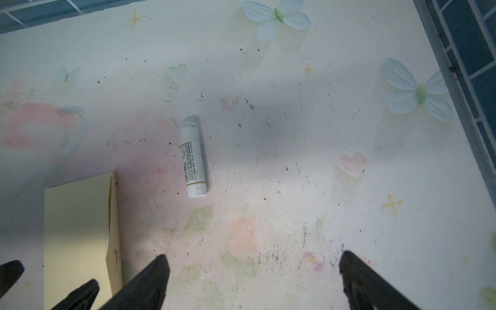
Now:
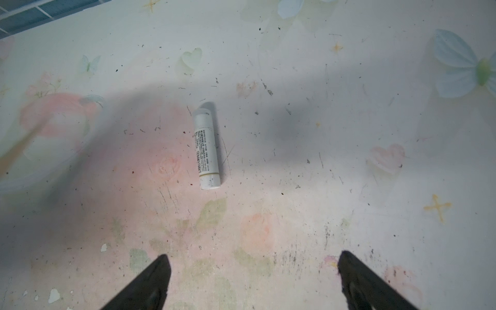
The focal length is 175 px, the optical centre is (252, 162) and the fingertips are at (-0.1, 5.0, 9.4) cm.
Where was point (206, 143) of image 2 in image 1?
[192, 154]
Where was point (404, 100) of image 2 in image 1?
[364, 115]
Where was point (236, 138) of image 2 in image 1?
[221, 149]
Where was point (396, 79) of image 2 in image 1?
[357, 97]
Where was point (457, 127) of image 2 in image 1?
[405, 138]
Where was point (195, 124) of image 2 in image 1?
[181, 136]
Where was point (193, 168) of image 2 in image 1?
[180, 177]
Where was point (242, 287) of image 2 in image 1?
[229, 288]
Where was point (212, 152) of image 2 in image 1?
[199, 162]
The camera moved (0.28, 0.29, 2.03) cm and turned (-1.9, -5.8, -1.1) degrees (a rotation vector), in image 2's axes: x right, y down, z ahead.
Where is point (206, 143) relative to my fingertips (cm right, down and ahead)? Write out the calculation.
Same point in image 1: (192, 154)
Lens distortion: small
Without the rotation = (192, 154) rotated by (1.9, 5.8, 1.1) degrees = (211, 148)
Parallax in x = 211 - 206 = 5 px, too small to triangulate
Depth by eye ~ 21.8 cm
Right of the camera ~ -5.7 cm
Down from the camera ~ -2.2 cm
From the fingertips = (right, down, depth) - fingertips = (-5.7, -2.2, 21.8) - (-0.1, 5.0, 9.4) = (-5.6, -7.2, 12.4) cm
Between the fingers? no
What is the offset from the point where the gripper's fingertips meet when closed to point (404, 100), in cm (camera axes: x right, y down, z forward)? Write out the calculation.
Same point in image 1: (364, 115)
Lens distortion: small
Without the rotation = (364, 115) rotated by (1.9, 5.8, 1.1) degrees = (393, 107)
Parallax in x = 393 - 404 = -11 px
Pixels from centre = 393 - 252 = 141 px
Depth = (focal length * move right - pixels from centre * move ahead) / parallax = (175 * 0.28 - 141 * 2.03) / (-11) = (49 - 286.23) / (-11) = -237.23 / (-11) = 21.6 cm
Right of the camera ~ 18.8 cm
Down from the camera ~ -7.2 cm
From the fingertips = (right, down, depth) - fingertips = (18.8, -7.2, 21.6) - (-0.1, 5.0, 9.4) = (18.9, -12.2, 12.2) cm
Between the fingers? no
